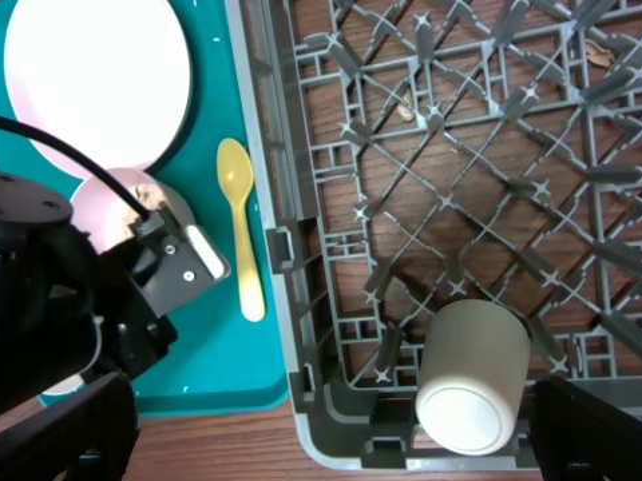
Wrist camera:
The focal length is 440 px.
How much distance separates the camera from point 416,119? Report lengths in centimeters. 32.8 cm
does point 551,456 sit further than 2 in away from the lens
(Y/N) Y
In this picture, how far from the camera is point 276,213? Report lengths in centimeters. 27.7 cm
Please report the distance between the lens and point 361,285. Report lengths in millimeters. 360 mm
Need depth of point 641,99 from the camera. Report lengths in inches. 11.3 in
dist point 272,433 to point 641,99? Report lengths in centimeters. 40.5 cm
